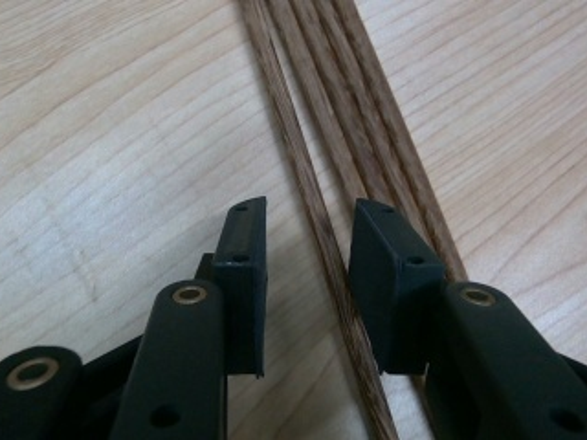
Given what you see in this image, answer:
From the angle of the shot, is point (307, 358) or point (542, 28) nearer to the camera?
point (307, 358)

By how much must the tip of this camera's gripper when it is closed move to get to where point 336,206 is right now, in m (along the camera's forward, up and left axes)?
(0.003, 0.012, -0.009)

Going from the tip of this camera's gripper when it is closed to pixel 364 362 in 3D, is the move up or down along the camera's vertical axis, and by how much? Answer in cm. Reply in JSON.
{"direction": "down", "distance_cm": 3.0}

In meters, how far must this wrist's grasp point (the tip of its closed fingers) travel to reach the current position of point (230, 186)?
0.029

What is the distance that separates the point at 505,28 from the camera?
143 mm

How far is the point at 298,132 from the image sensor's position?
121mm

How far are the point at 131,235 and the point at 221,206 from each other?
0.026 m

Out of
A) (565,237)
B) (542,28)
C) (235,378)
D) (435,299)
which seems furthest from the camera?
(542,28)

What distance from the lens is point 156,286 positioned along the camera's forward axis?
0.106 meters

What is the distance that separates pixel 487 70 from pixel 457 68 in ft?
0.034

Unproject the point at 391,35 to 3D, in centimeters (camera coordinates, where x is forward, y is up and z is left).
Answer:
(13.7, 6.3, -3.3)

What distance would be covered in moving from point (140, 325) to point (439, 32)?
0.135 m

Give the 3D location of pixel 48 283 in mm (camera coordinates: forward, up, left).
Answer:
(103, -17, 66)

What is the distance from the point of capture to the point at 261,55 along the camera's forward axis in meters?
0.127

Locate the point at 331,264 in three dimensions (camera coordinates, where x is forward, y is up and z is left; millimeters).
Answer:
(112, -13, -10)

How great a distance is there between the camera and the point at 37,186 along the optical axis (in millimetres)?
110

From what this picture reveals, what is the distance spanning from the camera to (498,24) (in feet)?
0.470

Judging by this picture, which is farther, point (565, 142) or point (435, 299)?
point (565, 142)

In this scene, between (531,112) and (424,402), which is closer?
(424,402)

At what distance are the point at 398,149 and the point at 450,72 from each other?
38 millimetres

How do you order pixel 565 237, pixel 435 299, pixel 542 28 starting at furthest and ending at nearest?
pixel 542 28 > pixel 565 237 > pixel 435 299

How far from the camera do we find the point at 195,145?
0.388 feet

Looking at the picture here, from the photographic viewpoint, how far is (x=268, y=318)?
0.352 feet

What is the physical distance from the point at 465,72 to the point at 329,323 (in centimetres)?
9.5

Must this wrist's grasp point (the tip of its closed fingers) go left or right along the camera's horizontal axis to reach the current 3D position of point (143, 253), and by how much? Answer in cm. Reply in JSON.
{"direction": "left", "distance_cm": 4.5}

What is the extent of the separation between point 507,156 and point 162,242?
0.109 metres

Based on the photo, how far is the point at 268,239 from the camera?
113mm
